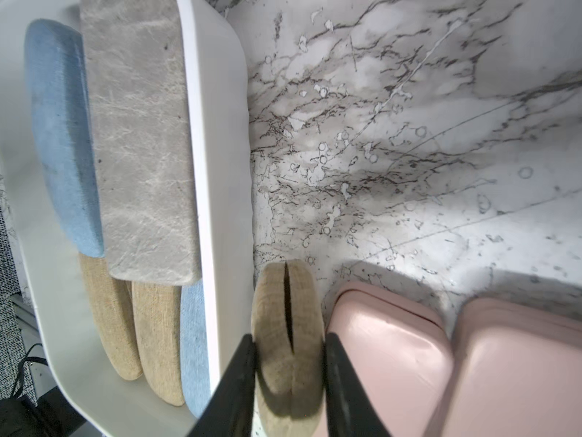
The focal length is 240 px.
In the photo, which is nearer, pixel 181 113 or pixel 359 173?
pixel 181 113

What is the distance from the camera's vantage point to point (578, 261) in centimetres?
12.4

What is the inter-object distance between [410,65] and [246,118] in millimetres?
104

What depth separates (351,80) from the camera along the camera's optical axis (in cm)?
15.1

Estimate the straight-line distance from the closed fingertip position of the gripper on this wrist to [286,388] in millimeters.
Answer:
11

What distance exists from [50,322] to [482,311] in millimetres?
384

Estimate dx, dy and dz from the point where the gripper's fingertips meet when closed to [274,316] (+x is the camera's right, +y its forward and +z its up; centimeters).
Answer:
(-0.7, 0.4, 1.2)

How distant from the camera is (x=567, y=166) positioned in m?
0.118

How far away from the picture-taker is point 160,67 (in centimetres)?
12.9

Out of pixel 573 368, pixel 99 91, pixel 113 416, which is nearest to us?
pixel 573 368

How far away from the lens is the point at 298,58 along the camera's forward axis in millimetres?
161

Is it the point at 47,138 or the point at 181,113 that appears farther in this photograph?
the point at 47,138

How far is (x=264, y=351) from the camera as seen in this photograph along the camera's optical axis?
3.79 inches

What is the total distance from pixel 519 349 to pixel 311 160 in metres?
0.145

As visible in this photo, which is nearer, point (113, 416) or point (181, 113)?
point (181, 113)

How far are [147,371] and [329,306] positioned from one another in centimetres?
19.3

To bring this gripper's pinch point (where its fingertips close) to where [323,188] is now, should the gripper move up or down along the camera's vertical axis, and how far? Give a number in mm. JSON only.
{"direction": "up", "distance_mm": 68}

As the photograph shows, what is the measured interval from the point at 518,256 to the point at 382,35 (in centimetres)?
13.7

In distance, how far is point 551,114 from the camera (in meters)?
0.117

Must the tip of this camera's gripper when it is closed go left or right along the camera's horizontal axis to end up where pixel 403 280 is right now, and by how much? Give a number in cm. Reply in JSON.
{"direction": "right", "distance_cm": 7.4}

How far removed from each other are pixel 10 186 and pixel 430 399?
0.374 m

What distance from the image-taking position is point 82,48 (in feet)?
0.497

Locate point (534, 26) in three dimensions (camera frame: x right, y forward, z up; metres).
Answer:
(0.114, 0.113, 0.084)

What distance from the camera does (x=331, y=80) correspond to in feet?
0.509

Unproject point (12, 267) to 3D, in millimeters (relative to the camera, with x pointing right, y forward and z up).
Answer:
(-560, 489, -92)

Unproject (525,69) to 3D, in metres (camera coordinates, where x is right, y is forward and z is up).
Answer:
(0.114, 0.117, 0.067)

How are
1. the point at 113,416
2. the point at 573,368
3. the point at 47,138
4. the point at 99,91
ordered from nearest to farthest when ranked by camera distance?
1. the point at 573,368
2. the point at 99,91
3. the point at 47,138
4. the point at 113,416
